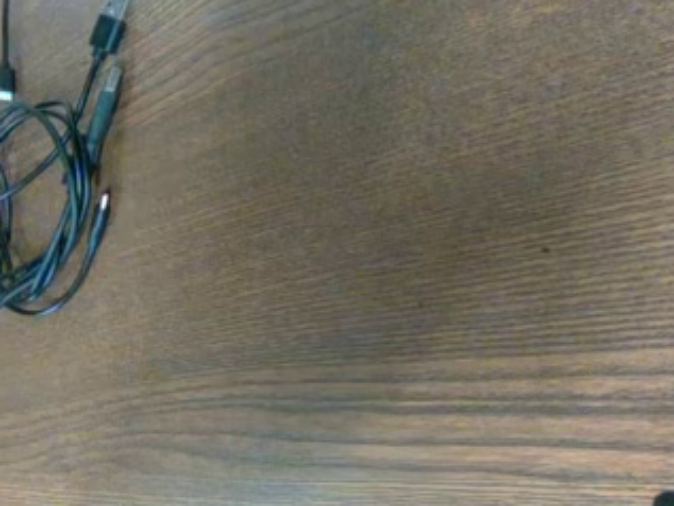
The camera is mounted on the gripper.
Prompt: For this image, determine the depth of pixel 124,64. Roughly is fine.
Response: approximately 35 centimetres

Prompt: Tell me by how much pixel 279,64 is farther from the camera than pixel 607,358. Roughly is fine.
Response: approximately 9 centimetres

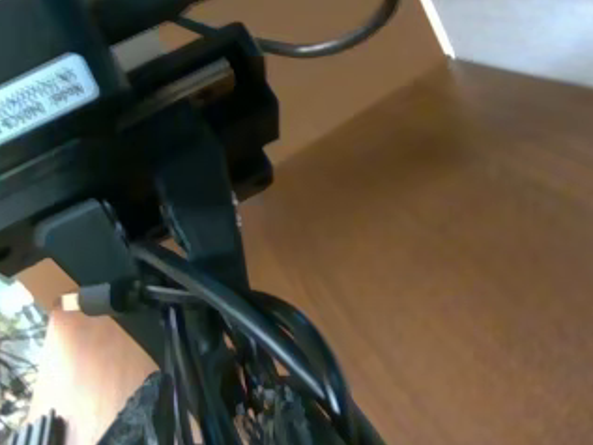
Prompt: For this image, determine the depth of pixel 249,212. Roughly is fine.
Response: approximately 93 centimetres

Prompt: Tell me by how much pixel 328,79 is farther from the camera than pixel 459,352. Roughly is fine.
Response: approximately 49 centimetres

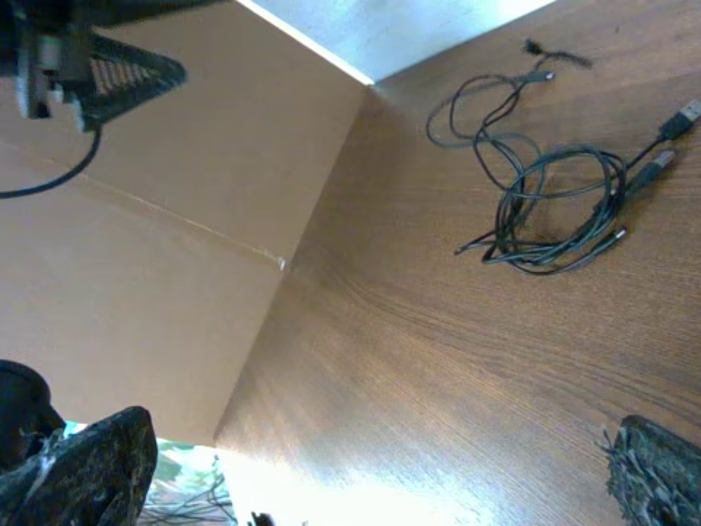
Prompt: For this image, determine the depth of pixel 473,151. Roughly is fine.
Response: approximately 56 centimetres

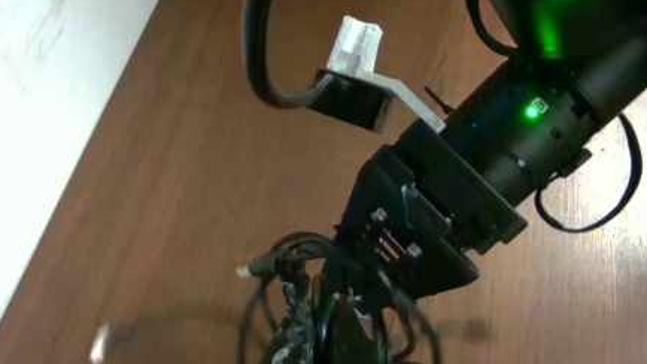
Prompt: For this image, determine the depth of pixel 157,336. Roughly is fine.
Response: approximately 48 centimetres

